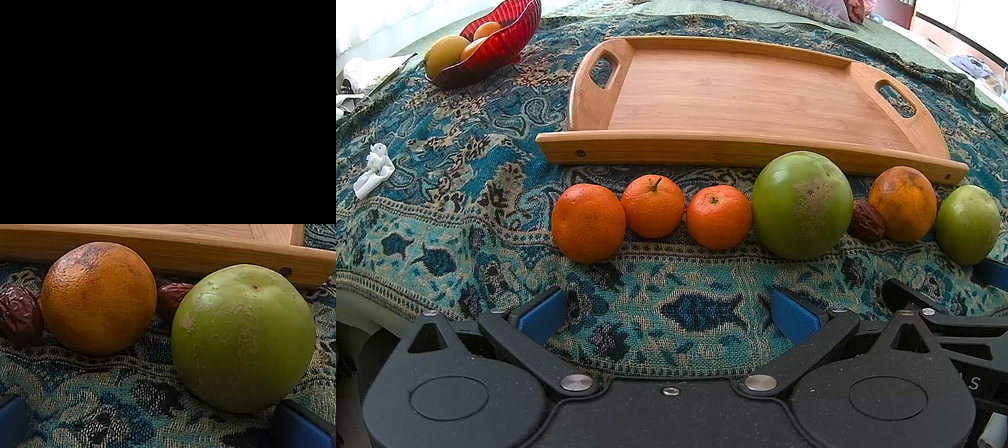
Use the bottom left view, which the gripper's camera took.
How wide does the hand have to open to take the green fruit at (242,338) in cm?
5.5
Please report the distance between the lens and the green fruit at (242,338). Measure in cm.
12.9
